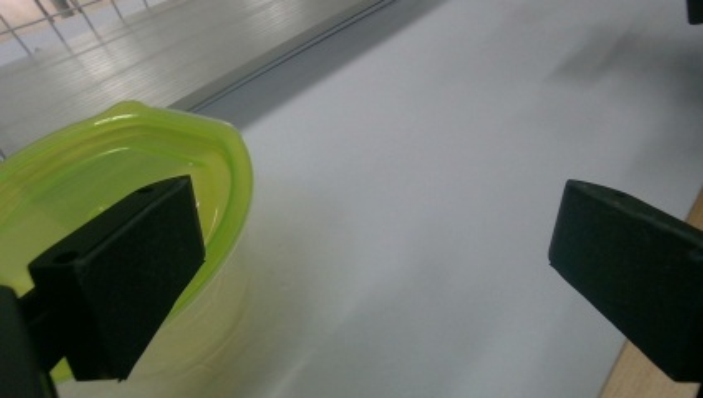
Which is nearer to us in this shot, the point at (x=314, y=367) or the point at (x=543, y=55)?
point at (x=314, y=367)

Between the point at (x=274, y=178) and the point at (x=232, y=264), what's closest to the camera?
point at (x=232, y=264)

Relative to the point at (x=669, y=305), how far back does the point at (x=423, y=146) sit? Give it in millimetres. Just the number.
163

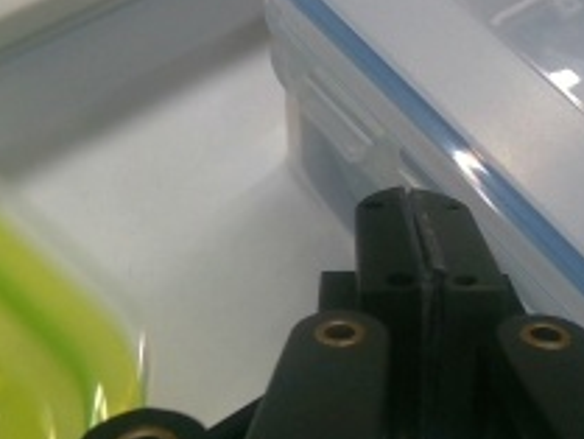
Which is nearer to us in this shot, the point at (x=177, y=20) or the point at (x=210, y=362)?
point at (x=210, y=362)

Between the point at (x=244, y=278) and the point at (x=76, y=404), what's closest to the camera?
point at (x=76, y=404)

Relative to the point at (x=490, y=311), how far back does the point at (x=219, y=230) sit? Give it in millimetres. Just the number.
87

